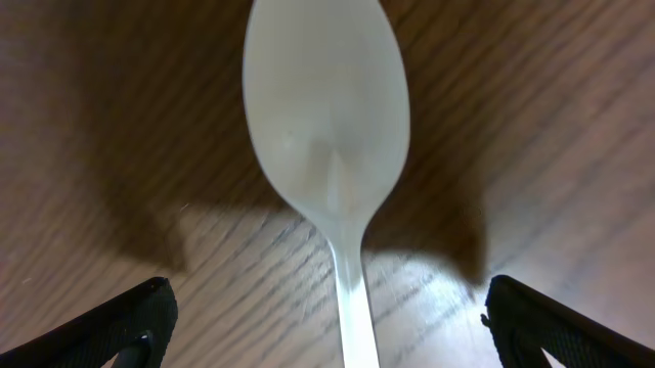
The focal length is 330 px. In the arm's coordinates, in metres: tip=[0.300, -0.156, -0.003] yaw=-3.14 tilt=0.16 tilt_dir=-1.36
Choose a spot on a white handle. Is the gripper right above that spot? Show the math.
White handle: at (358, 337)
Where the gripper would land: (324, 289)
Offset right in the picture ≈ 0.011 m
Offset up in the picture ≈ -0.017 m
Picture right, in the arm's axes = (cos(yaw), sin(yaw)) = (cos(-3.14), sin(-3.14)) = (-1.000, -0.002)
Picture up, in the arm's axes = (-sin(yaw), cos(yaw)) = (0.002, -1.000)
Move = offset right · picture right + offset up · picture up = 0.011 · (-1.000, -0.002) + (-0.017) · (0.002, -1.000) = (-0.011, 0.017) m
New position = tip + move = (0.300, -0.156) + (-0.011, 0.017) = (0.289, -0.139) m
Length of the move = √((-0.011)² + 0.017²) = 0.02025 m
Lined up (within 0.02 m)? 0.02025 ≥ 0.02, so no
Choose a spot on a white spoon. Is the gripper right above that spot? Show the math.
White spoon: at (325, 98)
Where the gripper would land: (324, 289)
Offset right in the picture ≈ 0.000 m
Offset up in the picture ≈ 0.057 m
Picture right, in the arm's axes = (cos(yaw), sin(yaw)) = (cos(-3.14), sin(-3.14)) = (-1.000, -0.002)
Picture up, in the arm's axes = (-sin(yaw), cos(yaw)) = (0.002, -1.000)
Move = offset right · picture right + offset up · picture up = 0.000 · (-1.000, -0.002) + 0.057 · (0.002, -1.000) = (0.000, -0.057) m
New position = tip + move = (0.300, -0.156) + (0.000, -0.057) = (0.300, -0.213) m
Length of the move = √(0.000² + (-0.057)²) = 0.057 m
Lined up (within 0.02 m)? 0.057 ≥ 0.02, so no
